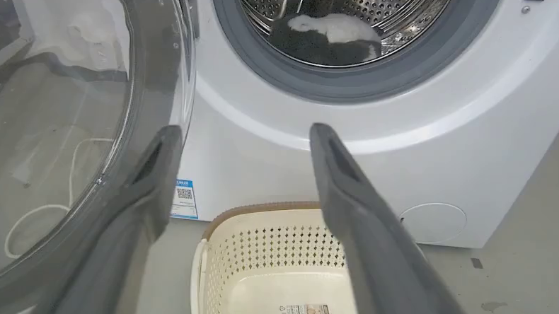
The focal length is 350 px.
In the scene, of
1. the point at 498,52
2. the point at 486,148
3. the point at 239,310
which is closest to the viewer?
the point at 498,52

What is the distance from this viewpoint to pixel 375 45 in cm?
57.3

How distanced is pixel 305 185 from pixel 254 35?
10.46 inches

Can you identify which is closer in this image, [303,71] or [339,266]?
[303,71]

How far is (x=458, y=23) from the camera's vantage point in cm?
42.1

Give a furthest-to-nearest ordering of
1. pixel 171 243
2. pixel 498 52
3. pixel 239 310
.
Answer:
pixel 171 243 > pixel 239 310 > pixel 498 52

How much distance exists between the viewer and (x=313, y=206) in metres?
0.570

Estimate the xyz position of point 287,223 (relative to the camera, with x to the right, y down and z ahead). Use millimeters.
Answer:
(11, 108, 589)

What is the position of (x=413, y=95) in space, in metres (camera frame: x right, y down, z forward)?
(0.183, -0.085, 0.485)

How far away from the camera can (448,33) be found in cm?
43.3

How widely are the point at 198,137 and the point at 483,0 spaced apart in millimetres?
420

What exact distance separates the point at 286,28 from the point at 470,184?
1.272 feet

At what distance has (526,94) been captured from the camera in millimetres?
451

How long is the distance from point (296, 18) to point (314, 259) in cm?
42.5

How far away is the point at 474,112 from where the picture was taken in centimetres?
48.0

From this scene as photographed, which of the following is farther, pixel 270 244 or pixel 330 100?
pixel 270 244

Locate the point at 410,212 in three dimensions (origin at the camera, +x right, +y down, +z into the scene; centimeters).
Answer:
(21.8, 9.2, 61.8)

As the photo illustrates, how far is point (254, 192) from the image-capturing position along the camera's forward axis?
617mm

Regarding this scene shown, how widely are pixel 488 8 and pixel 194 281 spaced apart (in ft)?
1.580

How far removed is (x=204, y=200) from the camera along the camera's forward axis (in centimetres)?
64.6

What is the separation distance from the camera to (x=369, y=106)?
0.503 meters

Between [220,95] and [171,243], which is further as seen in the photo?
[171,243]

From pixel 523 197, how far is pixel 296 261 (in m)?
0.543
